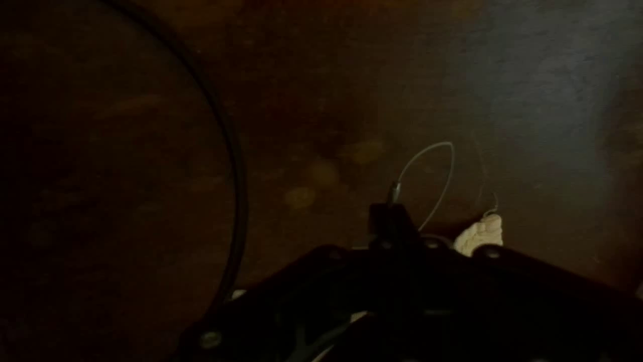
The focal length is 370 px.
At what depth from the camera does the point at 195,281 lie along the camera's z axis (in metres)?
0.204

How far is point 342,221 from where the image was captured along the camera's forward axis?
8.19 inches

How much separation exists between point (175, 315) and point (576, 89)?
0.256 meters

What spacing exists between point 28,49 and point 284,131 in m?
0.100

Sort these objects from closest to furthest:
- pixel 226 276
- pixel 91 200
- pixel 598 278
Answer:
pixel 91 200, pixel 226 276, pixel 598 278

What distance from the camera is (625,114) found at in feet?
0.708

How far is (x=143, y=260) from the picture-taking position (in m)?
0.190

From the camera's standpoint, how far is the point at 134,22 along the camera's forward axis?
138 mm

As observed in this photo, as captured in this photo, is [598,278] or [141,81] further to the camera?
[598,278]

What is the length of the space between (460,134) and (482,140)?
15mm

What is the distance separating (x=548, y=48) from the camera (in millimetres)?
183

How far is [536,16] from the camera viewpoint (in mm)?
174

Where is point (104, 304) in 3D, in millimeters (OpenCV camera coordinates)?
(-117, 65, 197)

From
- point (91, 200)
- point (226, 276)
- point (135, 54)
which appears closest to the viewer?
point (135, 54)

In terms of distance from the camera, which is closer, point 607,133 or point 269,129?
point 269,129

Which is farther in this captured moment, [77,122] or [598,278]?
[598,278]

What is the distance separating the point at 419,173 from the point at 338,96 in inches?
2.60

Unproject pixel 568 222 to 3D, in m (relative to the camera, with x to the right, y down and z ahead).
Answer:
(0.167, 0.027, 0.251)

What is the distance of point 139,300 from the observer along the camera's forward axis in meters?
0.201

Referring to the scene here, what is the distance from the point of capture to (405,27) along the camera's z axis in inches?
6.39

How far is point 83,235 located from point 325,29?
0.482 feet

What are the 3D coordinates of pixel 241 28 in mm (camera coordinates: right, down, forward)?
(-33, -62, 147)

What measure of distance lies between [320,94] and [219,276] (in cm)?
11.5
